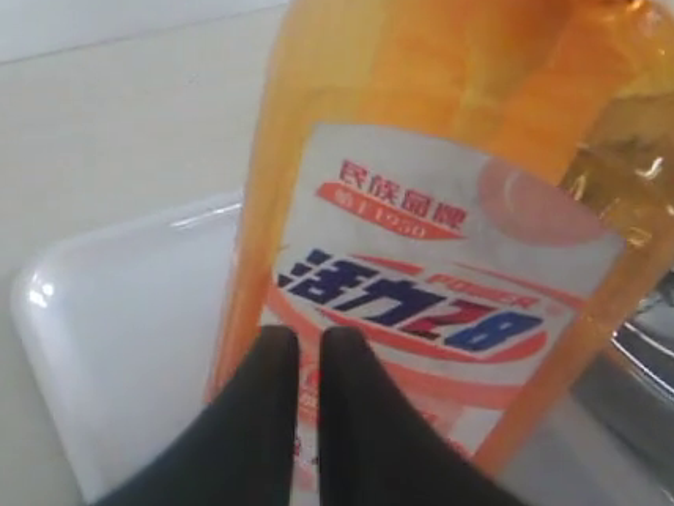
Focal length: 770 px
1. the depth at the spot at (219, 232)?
Close to 373 millimeters.
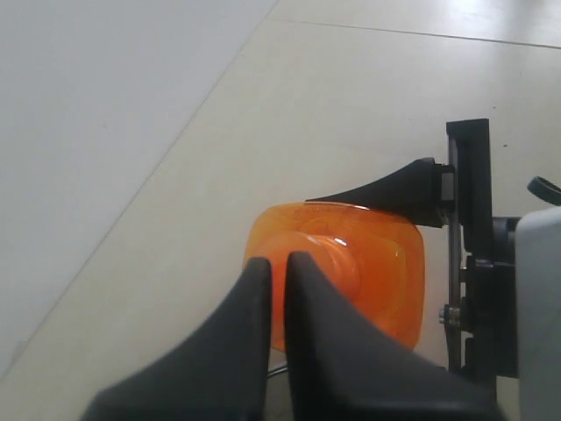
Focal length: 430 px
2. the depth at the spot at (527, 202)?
Close to 424 millimeters.
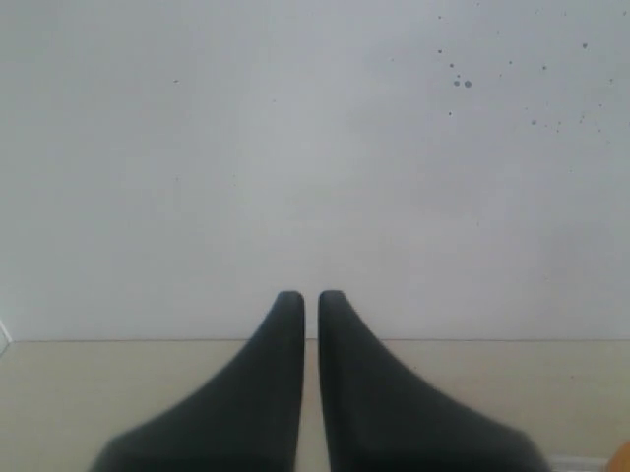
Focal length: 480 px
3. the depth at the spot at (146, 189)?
Close to 492 millimeters.
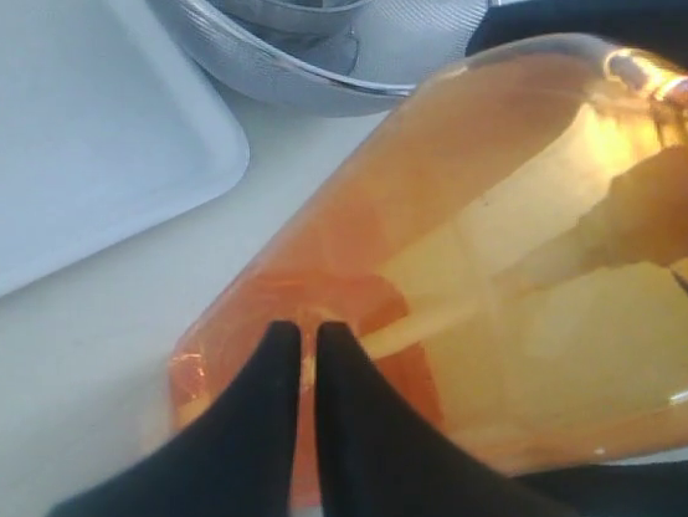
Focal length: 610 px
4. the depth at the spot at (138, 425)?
Close to 244 millimeters.
